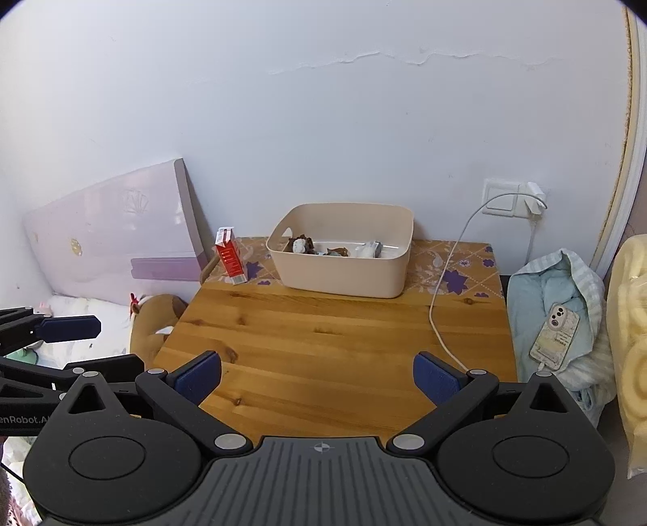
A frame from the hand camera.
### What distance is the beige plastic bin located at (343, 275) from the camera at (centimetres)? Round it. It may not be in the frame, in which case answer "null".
55 centimeters

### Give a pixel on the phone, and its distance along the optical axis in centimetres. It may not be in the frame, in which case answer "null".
(553, 336), 44 centimeters

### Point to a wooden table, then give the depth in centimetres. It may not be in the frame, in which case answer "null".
(331, 344), 53 centimeters

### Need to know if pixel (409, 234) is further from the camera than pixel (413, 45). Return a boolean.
True

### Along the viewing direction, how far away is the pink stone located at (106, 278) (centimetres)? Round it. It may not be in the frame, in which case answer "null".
null

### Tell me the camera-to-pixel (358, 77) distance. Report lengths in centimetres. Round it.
50 centimeters

